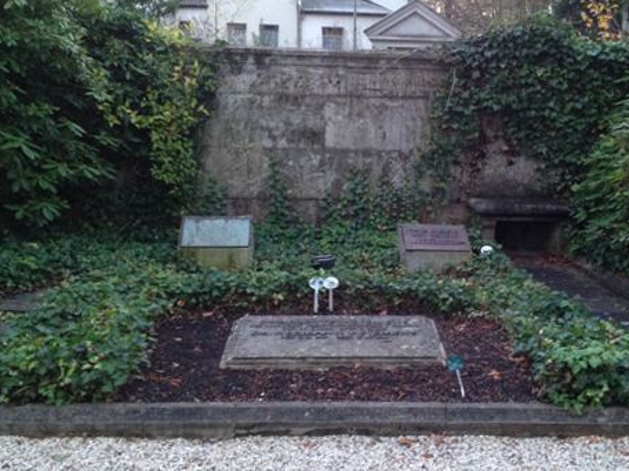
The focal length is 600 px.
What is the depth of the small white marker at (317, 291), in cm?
443.8
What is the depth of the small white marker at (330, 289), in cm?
433.2
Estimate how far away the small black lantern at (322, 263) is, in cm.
543.0
